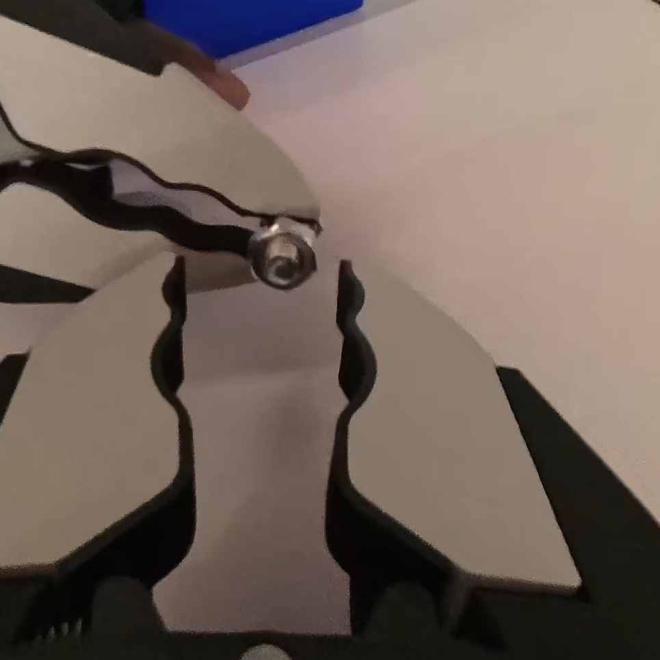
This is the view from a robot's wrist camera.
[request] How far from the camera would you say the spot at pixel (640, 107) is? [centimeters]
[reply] 27.1 centimeters.
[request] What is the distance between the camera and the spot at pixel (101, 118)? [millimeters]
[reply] 126 millimeters.
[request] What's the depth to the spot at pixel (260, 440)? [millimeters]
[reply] 190 millimeters.
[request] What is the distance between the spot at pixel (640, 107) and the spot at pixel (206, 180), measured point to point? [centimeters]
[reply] 23.0 centimeters.
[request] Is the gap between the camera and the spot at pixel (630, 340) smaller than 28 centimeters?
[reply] Yes.
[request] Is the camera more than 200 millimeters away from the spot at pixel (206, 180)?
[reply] No.
